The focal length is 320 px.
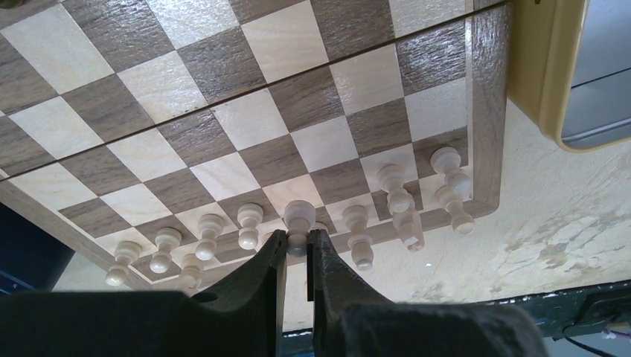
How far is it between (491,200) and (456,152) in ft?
0.200

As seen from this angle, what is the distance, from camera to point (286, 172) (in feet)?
0.613

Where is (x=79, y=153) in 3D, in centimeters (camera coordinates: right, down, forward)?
(-12.8, -1.5, 16.8)

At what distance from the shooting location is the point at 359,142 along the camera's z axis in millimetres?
177

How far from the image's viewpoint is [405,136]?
0.176 metres

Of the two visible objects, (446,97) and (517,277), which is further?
(517,277)

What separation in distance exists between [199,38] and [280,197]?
100mm

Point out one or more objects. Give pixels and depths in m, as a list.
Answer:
- pale pawn [298,219]: 0.157 m

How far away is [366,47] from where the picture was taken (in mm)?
142

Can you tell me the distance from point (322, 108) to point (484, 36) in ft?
0.262

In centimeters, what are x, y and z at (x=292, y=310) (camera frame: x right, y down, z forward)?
(-3.0, 14.2, 35.1)

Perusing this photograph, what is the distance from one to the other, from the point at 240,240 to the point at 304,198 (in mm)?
47

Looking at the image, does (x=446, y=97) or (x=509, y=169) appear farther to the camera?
(x=509, y=169)

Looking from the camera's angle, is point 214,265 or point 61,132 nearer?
point 61,132

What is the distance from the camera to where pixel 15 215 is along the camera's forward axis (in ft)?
0.647

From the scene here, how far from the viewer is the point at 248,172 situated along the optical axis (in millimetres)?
185

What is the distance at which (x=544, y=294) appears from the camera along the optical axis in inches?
14.46

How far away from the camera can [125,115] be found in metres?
0.156
